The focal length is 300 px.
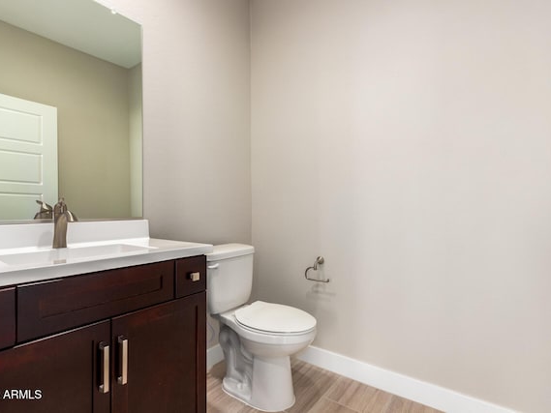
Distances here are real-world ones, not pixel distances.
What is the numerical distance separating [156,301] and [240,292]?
0.75 metres

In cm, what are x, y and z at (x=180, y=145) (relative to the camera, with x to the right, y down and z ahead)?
(-55, -36, 179)

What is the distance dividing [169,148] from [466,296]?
1749 millimetres

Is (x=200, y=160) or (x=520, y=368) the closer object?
(x=520, y=368)

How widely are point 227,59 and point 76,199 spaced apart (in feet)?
4.33

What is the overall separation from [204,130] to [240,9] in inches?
39.2

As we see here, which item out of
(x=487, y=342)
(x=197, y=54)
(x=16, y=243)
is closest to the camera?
(x=16, y=243)

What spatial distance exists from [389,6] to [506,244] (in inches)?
55.3

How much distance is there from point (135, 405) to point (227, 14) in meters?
2.25

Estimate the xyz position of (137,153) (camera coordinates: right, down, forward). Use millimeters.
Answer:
(-715, -278, 1607)

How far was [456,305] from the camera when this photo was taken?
152cm

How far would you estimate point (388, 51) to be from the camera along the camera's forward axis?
170 cm

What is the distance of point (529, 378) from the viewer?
1353 millimetres

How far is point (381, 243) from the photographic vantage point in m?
1.74

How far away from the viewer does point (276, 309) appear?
1755mm

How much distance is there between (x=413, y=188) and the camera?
64.6 inches

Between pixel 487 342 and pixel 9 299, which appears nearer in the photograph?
pixel 9 299

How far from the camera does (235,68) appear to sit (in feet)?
7.10

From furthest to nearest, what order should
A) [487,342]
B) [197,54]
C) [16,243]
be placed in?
[197,54] → [487,342] → [16,243]

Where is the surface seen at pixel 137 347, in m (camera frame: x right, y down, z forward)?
(-0.46, 0.47, 1.04)

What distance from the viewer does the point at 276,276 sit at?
2.18 m

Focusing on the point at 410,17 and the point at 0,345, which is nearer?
the point at 0,345

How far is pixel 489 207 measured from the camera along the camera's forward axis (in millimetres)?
1443
